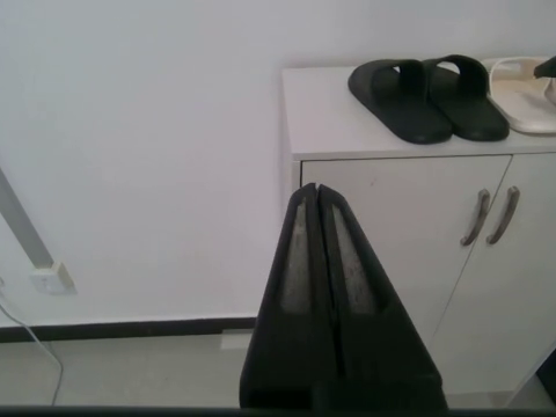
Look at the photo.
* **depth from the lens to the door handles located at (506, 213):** 405 millimetres.
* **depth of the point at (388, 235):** 420 millimetres.
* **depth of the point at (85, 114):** 573 millimetres.
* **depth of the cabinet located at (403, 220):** 408 millimetres.
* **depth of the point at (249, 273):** 807 millimetres.
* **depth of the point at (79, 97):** 558 millimetres.
